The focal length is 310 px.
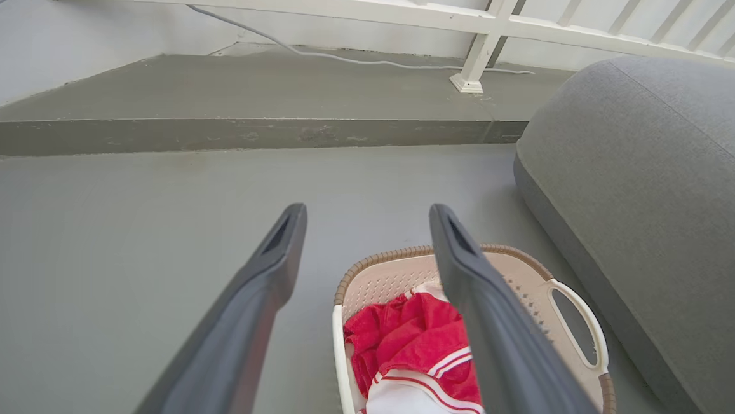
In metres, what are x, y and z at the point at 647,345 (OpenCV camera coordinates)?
(0.374, 0.185, 0.409)

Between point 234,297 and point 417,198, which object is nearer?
point 234,297

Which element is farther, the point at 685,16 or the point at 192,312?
the point at 685,16

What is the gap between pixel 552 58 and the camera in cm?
101.0

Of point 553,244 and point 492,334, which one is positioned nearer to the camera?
point 492,334

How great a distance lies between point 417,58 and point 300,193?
57.5 cm

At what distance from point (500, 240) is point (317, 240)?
0.338 meters

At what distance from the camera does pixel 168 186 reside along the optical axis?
50.9cm

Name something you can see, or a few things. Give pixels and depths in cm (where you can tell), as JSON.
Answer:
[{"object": "white post", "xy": [468, 83], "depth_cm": 77.4}, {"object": "pale cable", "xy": [347, 60]}, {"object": "low step", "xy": [237, 133], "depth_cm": 56.5}]

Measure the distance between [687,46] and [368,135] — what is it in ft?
3.411

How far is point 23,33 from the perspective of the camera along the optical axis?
41.4cm

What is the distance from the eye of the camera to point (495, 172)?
715 mm

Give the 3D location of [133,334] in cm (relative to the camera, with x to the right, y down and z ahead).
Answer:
(-28.9, 15.8, 36.5)

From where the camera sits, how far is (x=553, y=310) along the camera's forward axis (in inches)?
15.02

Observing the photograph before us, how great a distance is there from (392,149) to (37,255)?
0.626m

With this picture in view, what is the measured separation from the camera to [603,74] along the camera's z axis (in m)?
0.455

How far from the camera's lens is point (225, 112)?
1.791ft

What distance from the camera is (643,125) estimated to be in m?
0.399
